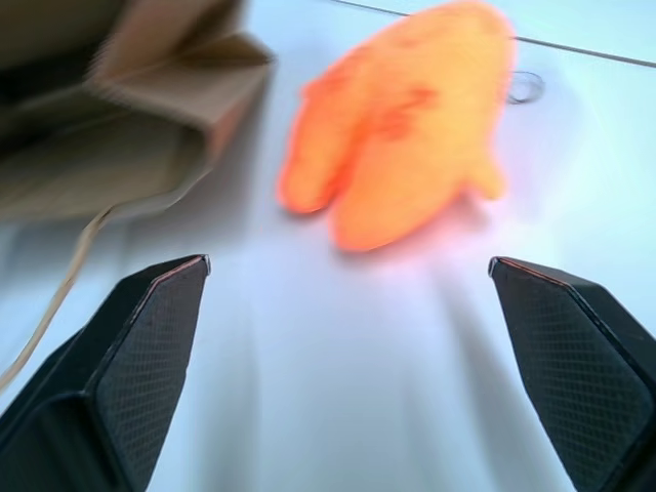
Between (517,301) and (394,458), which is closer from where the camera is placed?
(517,301)

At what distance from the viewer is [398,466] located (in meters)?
0.13

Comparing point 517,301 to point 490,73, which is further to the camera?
point 490,73

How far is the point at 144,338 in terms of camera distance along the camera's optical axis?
0.219ft

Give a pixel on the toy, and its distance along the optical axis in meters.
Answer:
(409,122), 0.153 meters

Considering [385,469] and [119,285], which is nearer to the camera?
[119,285]

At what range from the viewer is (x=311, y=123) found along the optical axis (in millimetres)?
183

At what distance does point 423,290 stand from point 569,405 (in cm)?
9.7

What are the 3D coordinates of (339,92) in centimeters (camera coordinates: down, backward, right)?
(-6.7, -17.8, 0.7)

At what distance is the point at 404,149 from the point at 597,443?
4.40 inches

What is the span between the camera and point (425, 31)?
16.3 cm

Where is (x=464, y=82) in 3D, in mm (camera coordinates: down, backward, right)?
(-61, -151, 53)

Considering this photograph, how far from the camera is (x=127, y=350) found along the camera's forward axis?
6.2cm

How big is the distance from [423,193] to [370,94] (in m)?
0.05

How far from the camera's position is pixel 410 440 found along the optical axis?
13.5 cm

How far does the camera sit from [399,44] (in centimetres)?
16.8

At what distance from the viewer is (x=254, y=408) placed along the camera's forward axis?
0.16m

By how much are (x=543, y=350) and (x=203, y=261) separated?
78mm
